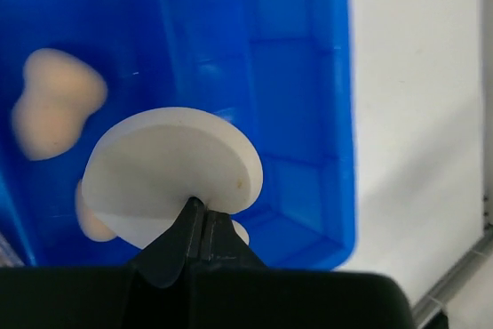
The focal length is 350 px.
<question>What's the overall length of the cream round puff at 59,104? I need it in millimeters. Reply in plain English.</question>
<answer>The span of the cream round puff at 59,104 along its longest direction is 51 millimeters.</answer>
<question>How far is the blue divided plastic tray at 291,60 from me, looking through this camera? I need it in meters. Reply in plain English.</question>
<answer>Along the camera's viewing axis, the blue divided plastic tray at 291,60 is 0.211 meters out.</answer>
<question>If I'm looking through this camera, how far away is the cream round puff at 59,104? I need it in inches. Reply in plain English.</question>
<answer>The cream round puff at 59,104 sits 6.4 inches from the camera.</answer>
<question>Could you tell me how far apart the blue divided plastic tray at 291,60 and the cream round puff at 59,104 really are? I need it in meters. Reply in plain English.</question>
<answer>In the real scene, the blue divided plastic tray at 291,60 and the cream round puff at 59,104 are separated by 0.133 meters, point to point.</answer>
